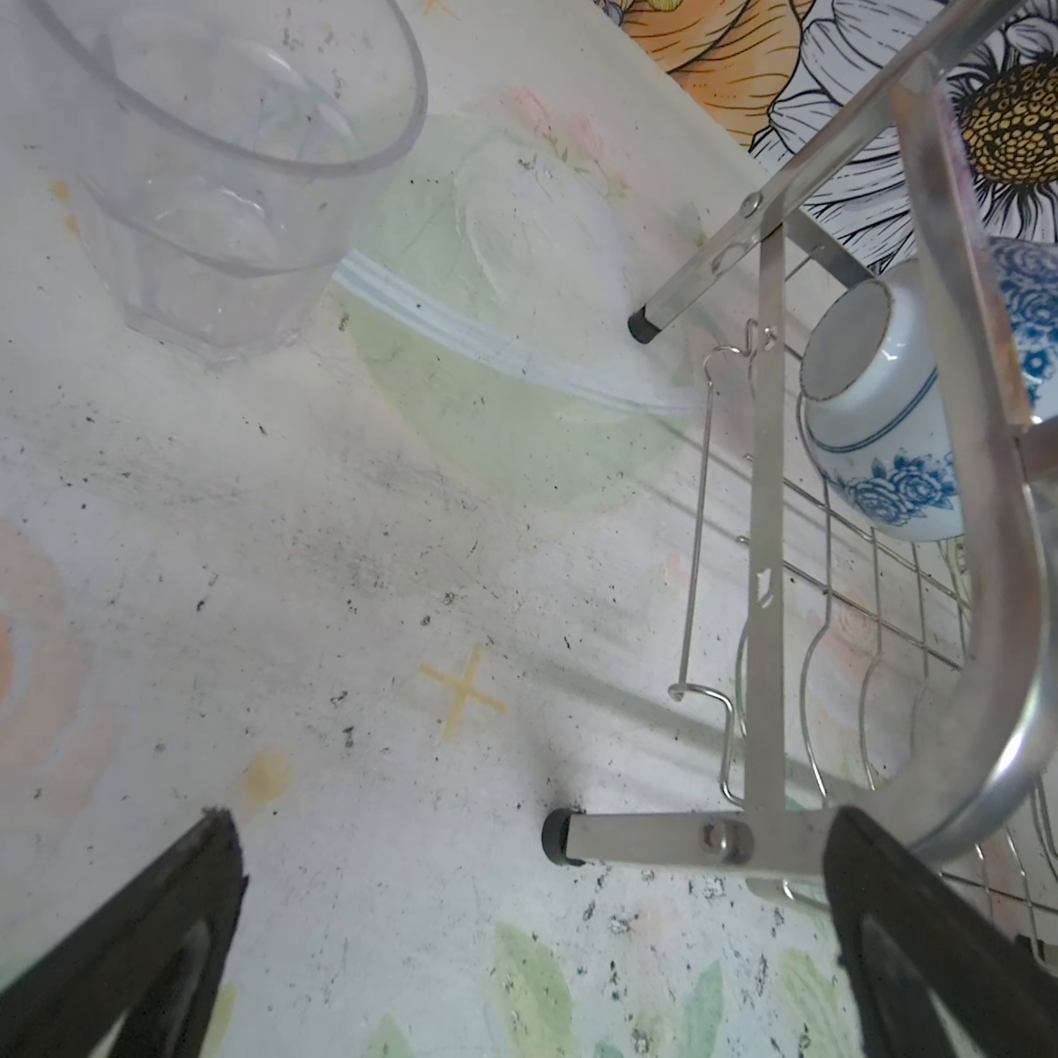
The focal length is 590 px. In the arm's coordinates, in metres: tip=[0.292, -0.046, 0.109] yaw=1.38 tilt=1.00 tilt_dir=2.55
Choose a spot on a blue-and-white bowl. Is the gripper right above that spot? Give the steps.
Blue-and-white bowl: pixel (878, 443)
Spot straight below the gripper: (353, 829)
Offset right in the picture ~ 0.153 m
Offset up in the picture ~ 0.118 m
Picture right, in the arm's axes = (cos(yaw), sin(yaw)) = (cos(1.38), sin(1.38)) = (0.190, 0.982)
Picture up, in the arm's axes = (-sin(yaw), cos(yaw)) = (-0.982, 0.190)
Move = offset right * picture right + offset up * picture up = 0.153 * (0.190, 0.982) + 0.118 * (-0.982, 0.190) = (-0.087, 0.173) m
New position = tip + move = (0.292, -0.046) + (-0.087, 0.173) = (0.205, 0.127) m
Length of the move = sqrt((-0.087)**2 + 0.173**2) = 0.194 m
Lined up (within 0.02 m)? 0.194 >= 0.02, so no
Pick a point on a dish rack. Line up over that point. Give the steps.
Dish rack: pixel (984, 806)
Spot straight below the gripper: (353, 829)
Offset right in the picture ~ 0.065 m
Offset up in the picture ~ 0.005 m
Picture right, in the arm's axes = (cos(yaw), sin(yaw)) = (cos(1.38), sin(1.38)) = (0.190, 0.982)
Picture up, in the arm's axes = (-sin(yaw), cos(yaw)) = (-0.982, 0.190)
Move = offset right * picture right + offset up * picture up = 0.065 * (0.190, 0.982) + 0.005 * (-0.982, 0.190) = (0.007, 0.065) m
New position = tip + move = (0.292, -0.046) + (0.007, 0.065) = (0.299, 0.019) m
Length of the move = sqrt(0.007**2 + 0.065**2) = 0.065 m
Lined up to begin with (within 0.02 m)? 0.065 >= 0.02, so no
